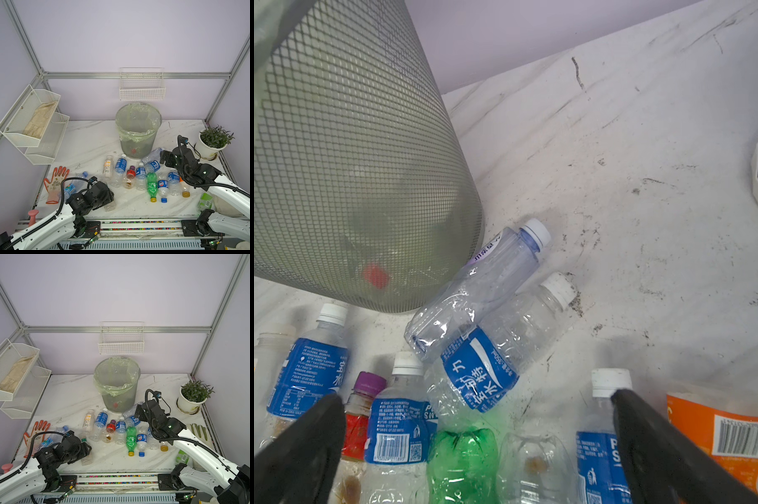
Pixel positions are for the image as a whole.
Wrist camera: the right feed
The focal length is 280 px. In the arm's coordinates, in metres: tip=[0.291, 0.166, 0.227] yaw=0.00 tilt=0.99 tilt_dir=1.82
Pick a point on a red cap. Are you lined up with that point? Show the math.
Red cap: pixel (375, 276)
Where the gripper would land if lowered straight down: (551, 402)
Gap right in the picture ≈ -0.121 m
Gap up in the picture ≈ 0.092 m
Picture right, in the arm's axes = (cos(yaw), sin(yaw)) = (cos(0.00), sin(0.00)) = (1.000, 0.000)
Picture up, in the arm's axes = (-sin(yaw), cos(yaw)) = (0.000, 1.000)
Move = gap right × picture right + gap up × picture up = -0.121 × (1.000, 0.000) + 0.092 × (0.000, 1.000) = (-0.121, 0.092) m
Goal = tip + move = (0.291, 0.166) + (-0.121, 0.092) = (0.170, 0.258) m
Distance to move = √((-0.121)² + 0.092²) = 0.152 m
Lined up (within 0.02 m)? 0.152 ≥ 0.02, so no
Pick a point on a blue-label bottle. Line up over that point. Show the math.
Blue-label bottle: pixel (495, 349)
Where the gripper would land if lowered straight down: (551, 402)
Gap right in the picture ≈ -0.034 m
Gap up in the picture ≈ 0.038 m
Picture right, in the arm's axes = (cos(yaw), sin(yaw)) = (cos(0.00), sin(0.00)) = (1.000, 0.000)
Picture up, in the arm's axes = (-sin(yaw), cos(yaw)) = (0.000, 1.000)
Move = gap right × picture right + gap up × picture up = -0.034 × (1.000, 0.000) + 0.038 × (0.000, 1.000) = (-0.034, 0.038) m
Goal = tip + move = (0.291, 0.166) + (-0.034, 0.038) = (0.257, 0.204) m
Distance to move = √((-0.034)² + 0.038²) = 0.051 m
Already lined up (within 0.02 m)? 0.051 ≥ 0.02, so no
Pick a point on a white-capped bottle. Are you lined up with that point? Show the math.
White-capped bottle: pixel (482, 280)
Where the gripper would land if lowered straight down: (551, 402)
Gap right in the picture ≈ -0.049 m
Gap up in the picture ≈ 0.105 m
Picture right, in the arm's axes = (cos(yaw), sin(yaw)) = (cos(0.00), sin(0.00)) = (1.000, 0.000)
Picture up, in the arm's axes = (-sin(yaw), cos(yaw)) = (0.000, 1.000)
Move = gap right × picture right + gap up × picture up = -0.049 × (1.000, 0.000) + 0.105 × (0.000, 1.000) = (-0.049, 0.105) m
Goal = tip + move = (0.291, 0.166) + (-0.049, 0.105) = (0.242, 0.271) m
Distance to move = √((-0.049)² + 0.105²) = 0.116 m
Lined up (within 0.02 m)? 0.116 ≥ 0.02, so no
